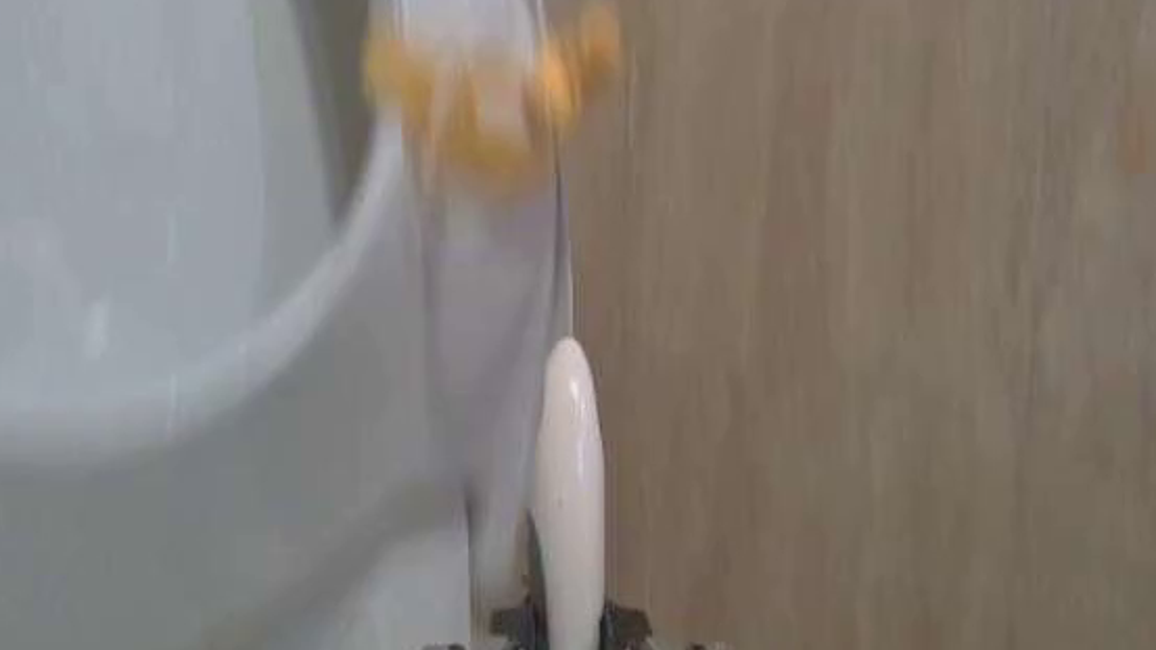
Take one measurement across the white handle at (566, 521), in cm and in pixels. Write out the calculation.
Actual size ≈ 2.0 cm
Endpoints: (534, 521), (605, 521)
Size in the image = 605 - 534 = 71 px
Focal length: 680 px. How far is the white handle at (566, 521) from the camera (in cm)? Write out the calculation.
Distance from the camera = focal length × actual size / size in the image = 680 × 2.0 / 71 = 19.2 cm
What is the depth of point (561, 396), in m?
0.197
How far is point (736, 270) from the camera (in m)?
0.515
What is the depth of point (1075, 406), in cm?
39.6
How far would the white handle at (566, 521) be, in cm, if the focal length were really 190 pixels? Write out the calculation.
Distance from the camera = focal length × actual size / size in the image = 190 × 2.0 / 71 = 5.4 cm
